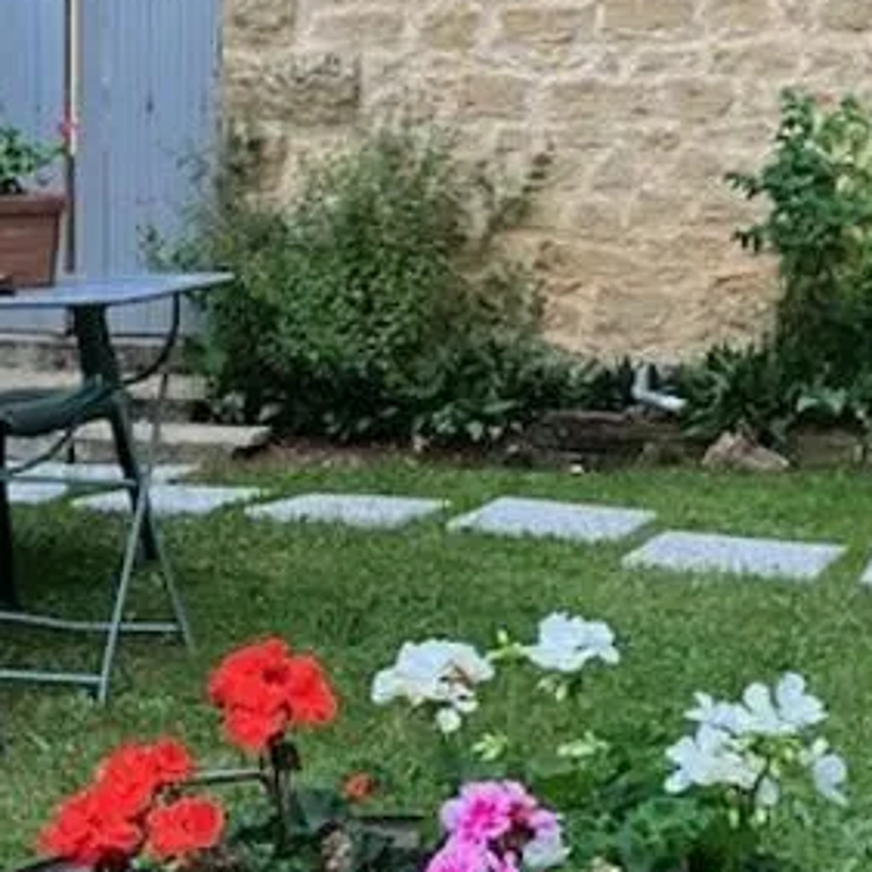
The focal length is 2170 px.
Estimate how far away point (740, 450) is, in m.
6.359
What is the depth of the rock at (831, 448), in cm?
635.9
